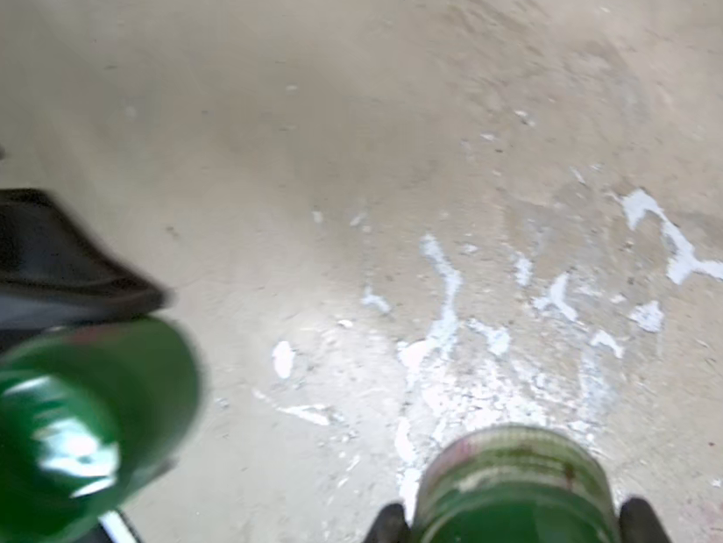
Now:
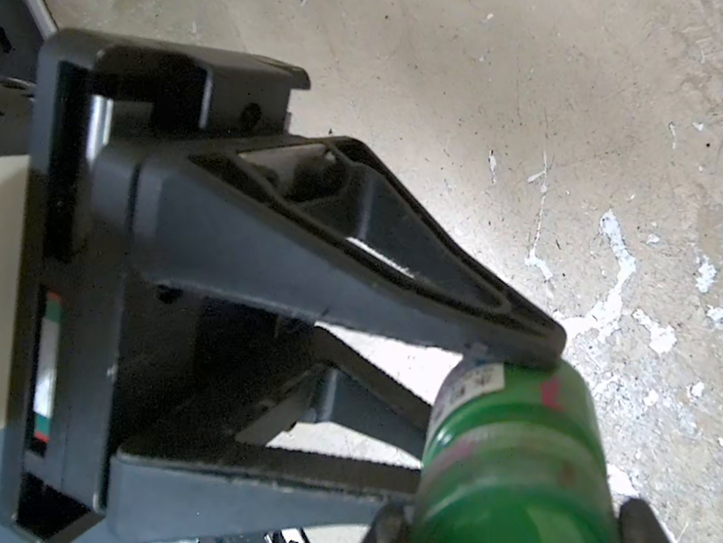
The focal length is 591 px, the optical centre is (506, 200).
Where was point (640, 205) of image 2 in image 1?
[453, 221]
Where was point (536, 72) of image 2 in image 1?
[340, 126]
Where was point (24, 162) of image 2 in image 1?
moved
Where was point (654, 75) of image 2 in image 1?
[439, 102]
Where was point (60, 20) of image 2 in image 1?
out of view
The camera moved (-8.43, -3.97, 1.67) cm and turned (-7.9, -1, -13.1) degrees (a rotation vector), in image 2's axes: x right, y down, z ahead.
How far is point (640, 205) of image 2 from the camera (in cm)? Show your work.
Same point in image 1: (453, 221)
Lens distortion: small
Corrected for the turn = (453, 221) rotated by (7.9, 1, 13.1) degrees = (469, 129)
Shift in x = 469 - 640 = -171 px
Pixels from centre = 469 - 506 = -37 px
Depth = (focal length * move right - pixels from centre * move ahead) / shift = (591 * (-8.43) - (-37) * 1.67) / (-171) = (-4982.13 - (-61.79)) / (-171) = -4920.34 / (-171) = 28.8 cm
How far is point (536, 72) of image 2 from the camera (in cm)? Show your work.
Same point in image 1: (340, 126)
Lens distortion: small, but non-square pixels can throw off triangulation
Depth by eye ≈ 29.5 cm
